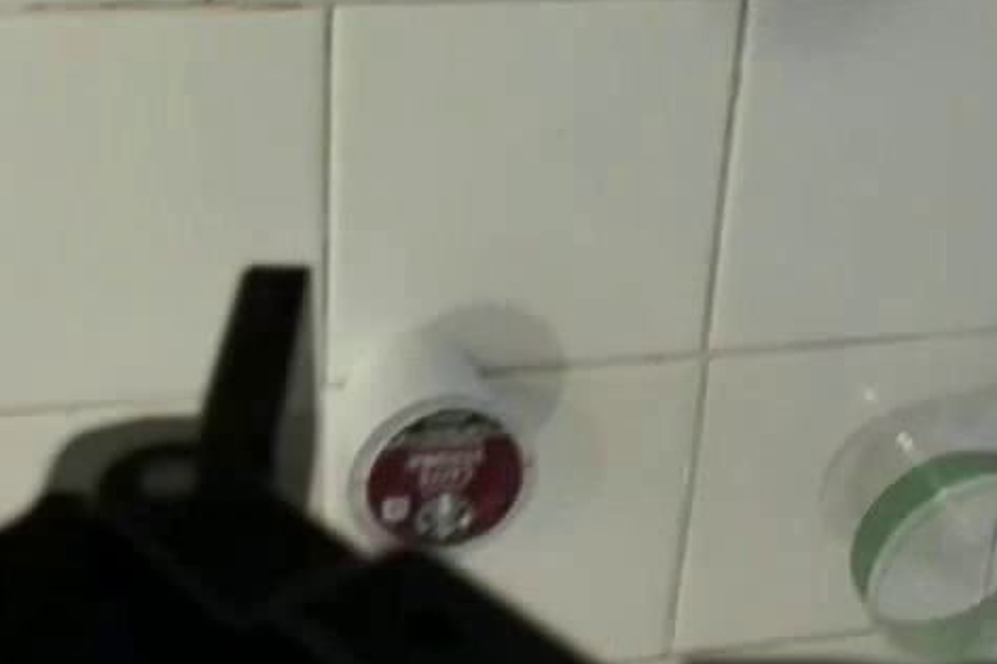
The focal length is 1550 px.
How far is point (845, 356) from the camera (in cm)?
46.9
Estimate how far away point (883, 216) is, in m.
0.452
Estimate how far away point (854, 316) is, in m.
0.464
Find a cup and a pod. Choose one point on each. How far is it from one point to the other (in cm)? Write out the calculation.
Cup: at (964, 557), depth ≈ 48.0 cm
Pod: at (439, 472), depth ≈ 39.6 cm
Offset in the image plane ≈ 16.8 cm
Depth offset = 48.0 − 39.6 = 8.4 cm
Distance = √(offset in the image plane² + depth offset²) = √(16.8² + 8.4²) = 18.8 cm
